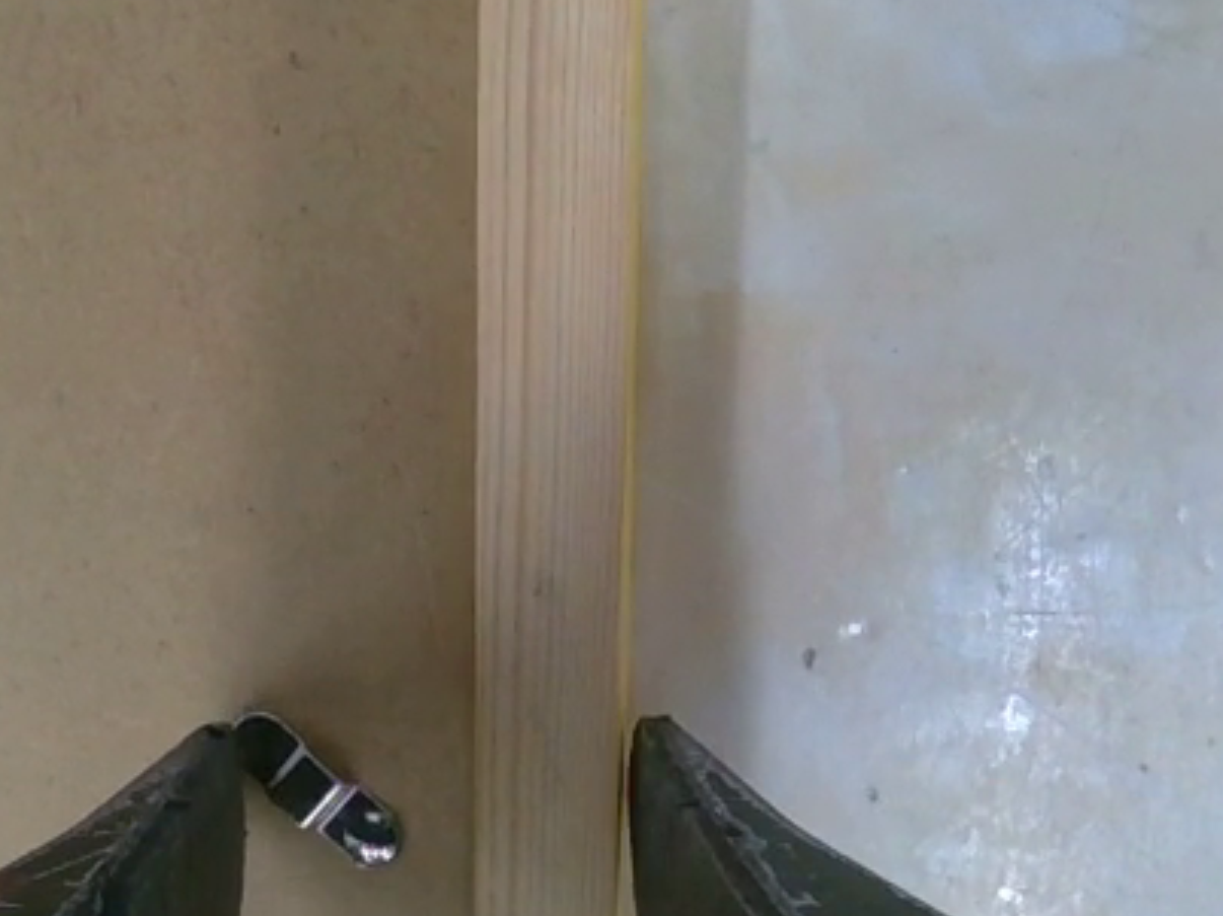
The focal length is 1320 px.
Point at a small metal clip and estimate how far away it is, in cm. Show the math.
Position in the image: (314, 795)
Edges: (236, 727), (394, 856)
Span in the image = sqrt((394 - 236)**2 + (856 - 727)**2) = 204 px
Real span ~ 2.4 cm
Distance from the camera = focal length * real span / span in the image = 1320 * 2.4 / 204 = 15.5 cm
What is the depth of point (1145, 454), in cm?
14.0
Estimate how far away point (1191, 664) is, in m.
0.144
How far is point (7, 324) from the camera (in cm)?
15.4
